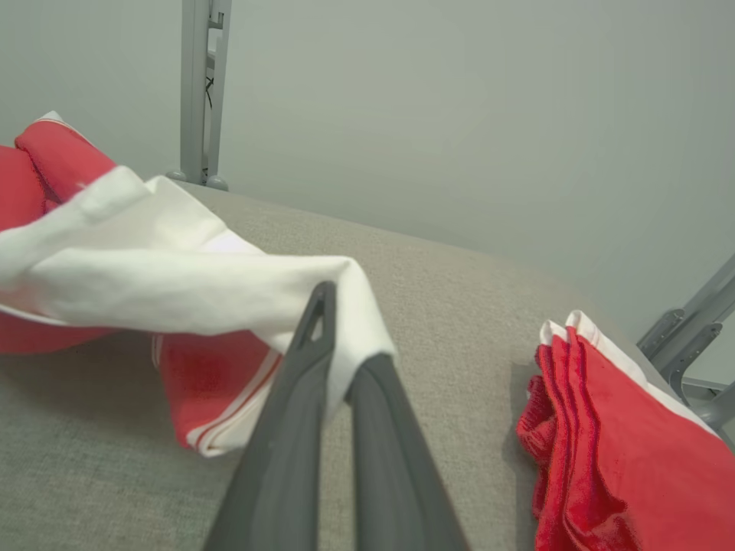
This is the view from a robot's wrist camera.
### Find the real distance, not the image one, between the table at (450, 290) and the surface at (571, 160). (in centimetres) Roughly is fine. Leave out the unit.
48

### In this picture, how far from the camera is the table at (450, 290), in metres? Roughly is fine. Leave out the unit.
0.34

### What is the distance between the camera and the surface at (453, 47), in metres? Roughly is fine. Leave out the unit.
0.57

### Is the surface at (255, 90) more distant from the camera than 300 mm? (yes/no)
Yes

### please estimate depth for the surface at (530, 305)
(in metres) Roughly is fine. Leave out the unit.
0.36

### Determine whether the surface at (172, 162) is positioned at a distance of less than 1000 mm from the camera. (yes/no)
Yes

